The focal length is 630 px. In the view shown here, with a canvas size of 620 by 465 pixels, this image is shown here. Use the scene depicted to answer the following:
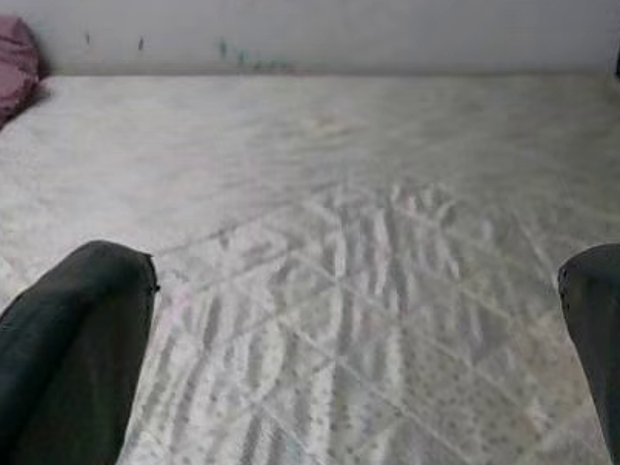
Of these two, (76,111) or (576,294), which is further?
(76,111)

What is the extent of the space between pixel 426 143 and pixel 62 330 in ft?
3.42

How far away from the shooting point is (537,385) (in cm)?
63.2

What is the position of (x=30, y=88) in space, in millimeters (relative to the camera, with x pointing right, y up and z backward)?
(-563, 290, -1264)

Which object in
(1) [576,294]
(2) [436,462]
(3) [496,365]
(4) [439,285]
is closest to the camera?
(1) [576,294]

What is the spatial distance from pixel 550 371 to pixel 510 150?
497mm

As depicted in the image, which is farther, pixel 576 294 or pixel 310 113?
pixel 310 113

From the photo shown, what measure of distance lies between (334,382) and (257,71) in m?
0.92

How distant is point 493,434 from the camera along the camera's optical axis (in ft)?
1.92

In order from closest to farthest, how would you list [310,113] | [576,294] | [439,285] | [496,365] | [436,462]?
[576,294], [436,462], [496,365], [439,285], [310,113]

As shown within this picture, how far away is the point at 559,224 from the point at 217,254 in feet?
1.53

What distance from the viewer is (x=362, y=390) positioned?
63.3 cm

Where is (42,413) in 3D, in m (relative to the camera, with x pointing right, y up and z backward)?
(-0.027, -0.018, -0.064)

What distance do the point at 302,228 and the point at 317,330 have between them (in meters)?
0.20

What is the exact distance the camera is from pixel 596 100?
3.905ft

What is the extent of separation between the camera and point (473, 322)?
27.97 inches

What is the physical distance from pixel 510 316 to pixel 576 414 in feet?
0.46

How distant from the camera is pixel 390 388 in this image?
634 mm

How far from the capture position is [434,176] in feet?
3.23

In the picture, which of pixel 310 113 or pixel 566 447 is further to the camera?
pixel 310 113

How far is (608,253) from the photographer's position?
0.324 ft

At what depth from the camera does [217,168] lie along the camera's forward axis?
3.359ft

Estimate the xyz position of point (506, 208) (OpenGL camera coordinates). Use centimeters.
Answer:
(28.2, 3.4, -90.2)
